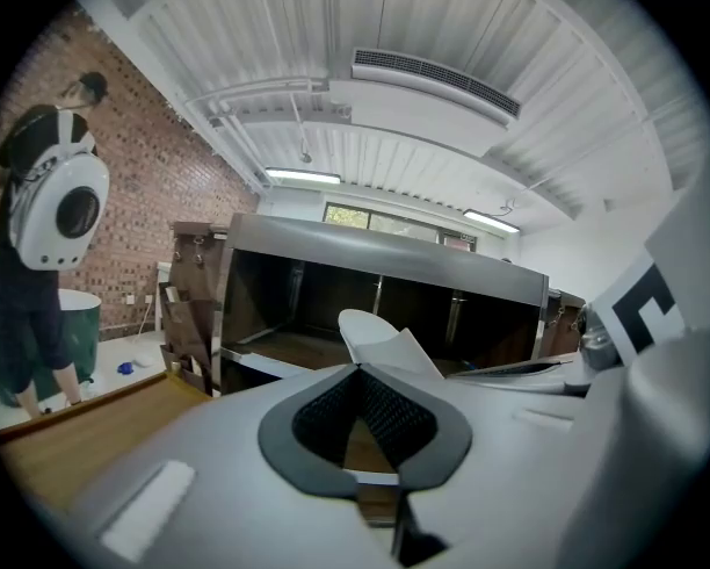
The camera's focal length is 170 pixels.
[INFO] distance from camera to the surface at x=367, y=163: 2.45 m
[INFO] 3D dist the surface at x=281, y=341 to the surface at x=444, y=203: 3.83 m
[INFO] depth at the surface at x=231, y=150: 1.90 m
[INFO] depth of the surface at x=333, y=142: 2.06 m
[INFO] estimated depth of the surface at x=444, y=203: 3.15 m
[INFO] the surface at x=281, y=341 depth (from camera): 0.48 m
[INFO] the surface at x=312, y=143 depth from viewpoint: 2.11 m
